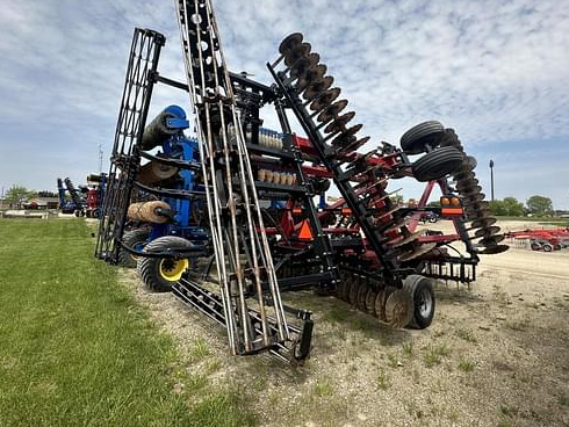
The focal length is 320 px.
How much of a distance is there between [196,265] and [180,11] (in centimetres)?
633

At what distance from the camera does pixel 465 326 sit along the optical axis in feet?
17.6

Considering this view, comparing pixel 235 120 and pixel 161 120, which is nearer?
pixel 235 120

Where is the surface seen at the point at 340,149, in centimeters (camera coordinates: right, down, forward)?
(91, -105, 512)

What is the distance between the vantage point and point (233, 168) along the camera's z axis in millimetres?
4064

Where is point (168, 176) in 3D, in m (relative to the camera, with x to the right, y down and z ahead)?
(-2.80, -0.93, 7.91)

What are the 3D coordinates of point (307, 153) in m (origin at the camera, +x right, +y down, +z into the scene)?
(0.42, -1.12, 5.89)

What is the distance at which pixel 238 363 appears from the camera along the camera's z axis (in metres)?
3.97

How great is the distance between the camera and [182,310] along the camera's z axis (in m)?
5.99

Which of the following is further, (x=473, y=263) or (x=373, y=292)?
(x=473, y=263)

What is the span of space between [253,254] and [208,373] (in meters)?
1.44

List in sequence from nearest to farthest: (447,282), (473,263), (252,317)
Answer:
1. (252,317)
2. (473,263)
3. (447,282)

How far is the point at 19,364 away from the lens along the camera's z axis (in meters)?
3.62

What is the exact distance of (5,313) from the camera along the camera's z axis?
5276 mm

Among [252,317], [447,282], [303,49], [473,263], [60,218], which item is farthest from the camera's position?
[60,218]

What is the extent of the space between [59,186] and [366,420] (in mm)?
53011

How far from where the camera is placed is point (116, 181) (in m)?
7.60

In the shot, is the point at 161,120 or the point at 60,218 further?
the point at 60,218

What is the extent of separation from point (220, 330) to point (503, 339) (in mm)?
4155

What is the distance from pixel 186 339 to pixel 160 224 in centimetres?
379

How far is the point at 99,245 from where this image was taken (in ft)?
25.5

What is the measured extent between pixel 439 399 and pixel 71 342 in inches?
168

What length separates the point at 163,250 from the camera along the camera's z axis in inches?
229
